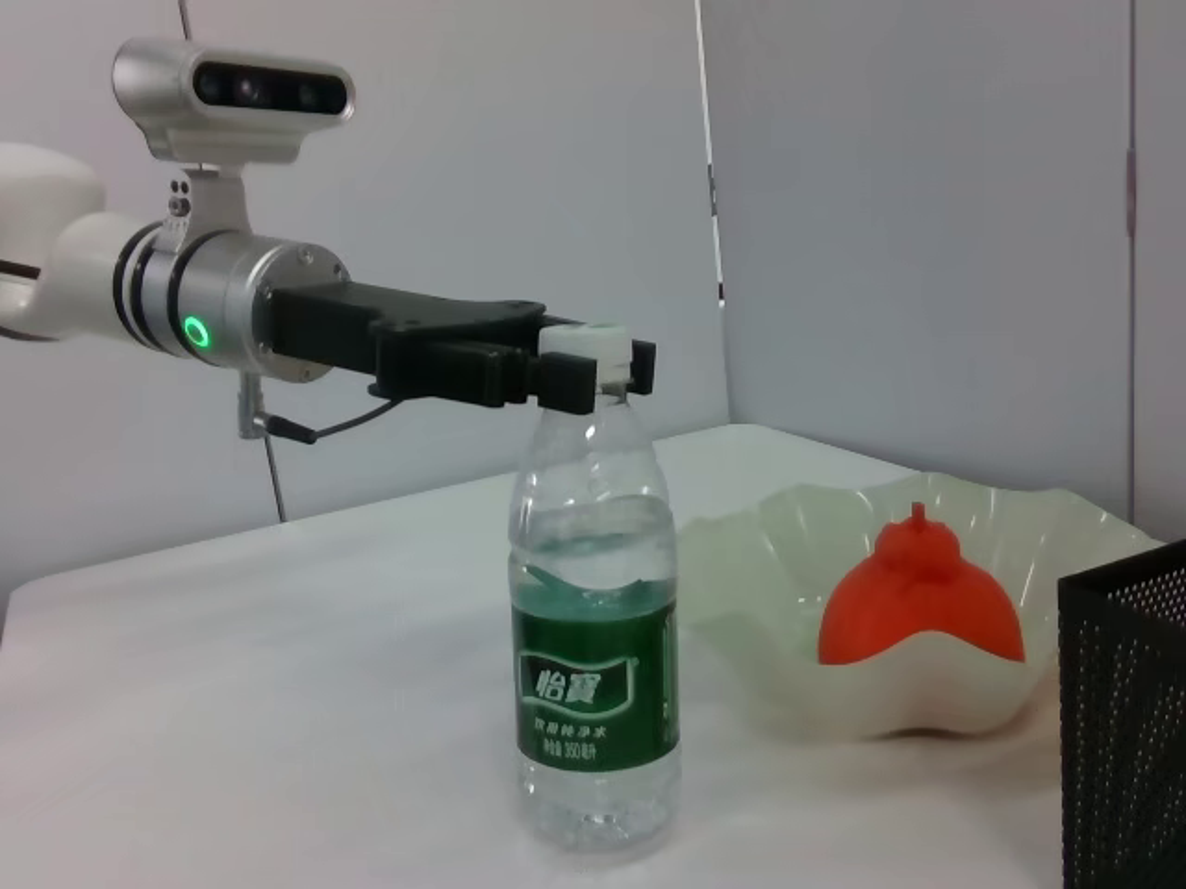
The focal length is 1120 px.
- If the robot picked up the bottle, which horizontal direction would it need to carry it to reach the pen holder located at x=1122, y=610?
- Right
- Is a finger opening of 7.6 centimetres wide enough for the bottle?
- Yes
